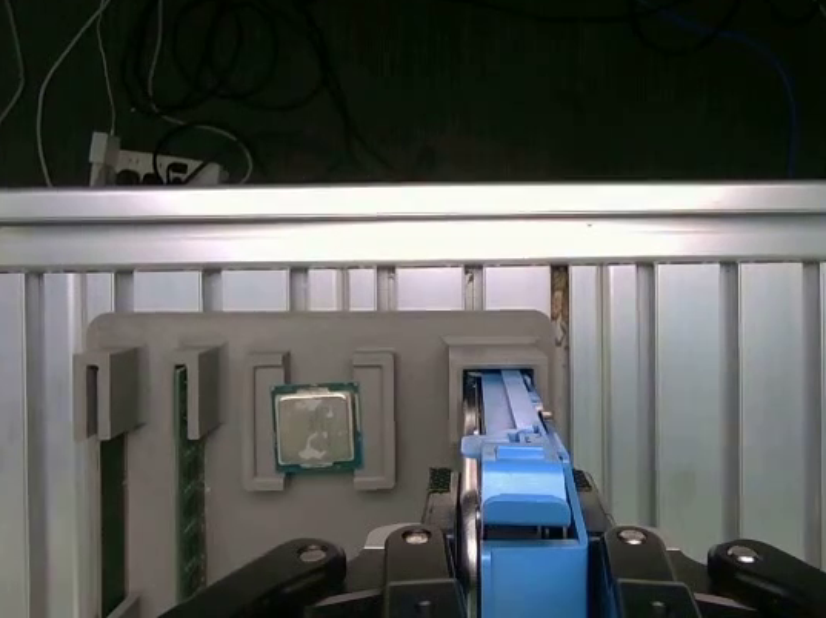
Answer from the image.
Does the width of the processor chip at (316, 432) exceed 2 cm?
yep
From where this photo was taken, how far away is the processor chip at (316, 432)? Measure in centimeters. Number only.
25.6
